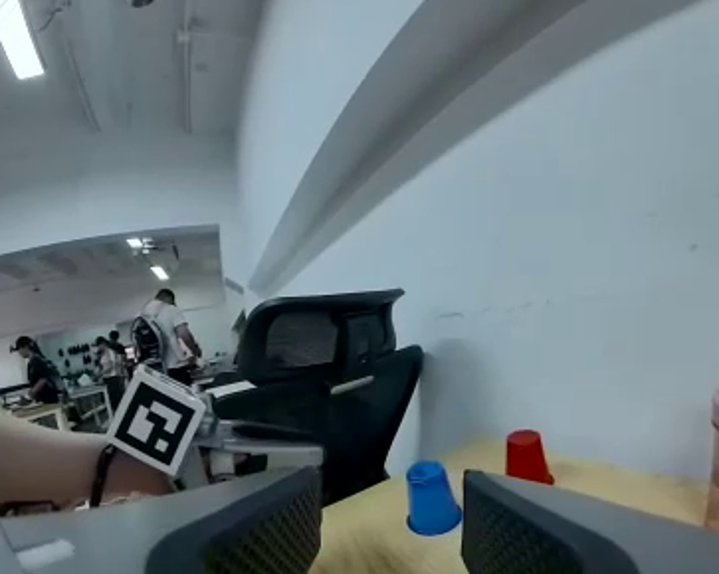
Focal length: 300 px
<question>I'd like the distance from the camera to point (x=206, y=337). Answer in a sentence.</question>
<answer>The estimated depth of point (x=206, y=337) from the camera is 181.3 inches.</answer>
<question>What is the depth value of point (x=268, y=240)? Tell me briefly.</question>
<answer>Along the camera's viewing axis, point (x=268, y=240) is 58.8 inches out.</answer>
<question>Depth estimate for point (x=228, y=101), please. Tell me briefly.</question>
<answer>The scene depth at point (x=228, y=101) is 95.1 inches.</answer>
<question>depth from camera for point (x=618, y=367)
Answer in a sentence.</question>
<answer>Seen from the camera, point (x=618, y=367) lies at a depth of 12.3 inches.</answer>
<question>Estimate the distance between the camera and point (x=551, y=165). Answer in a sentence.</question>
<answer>In this image, the depth of point (x=551, y=165) is roughly 15.6 inches.</answer>
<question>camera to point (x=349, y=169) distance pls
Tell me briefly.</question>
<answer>The z-distance from the camera to point (x=349, y=169) is 36.7 inches.</answer>
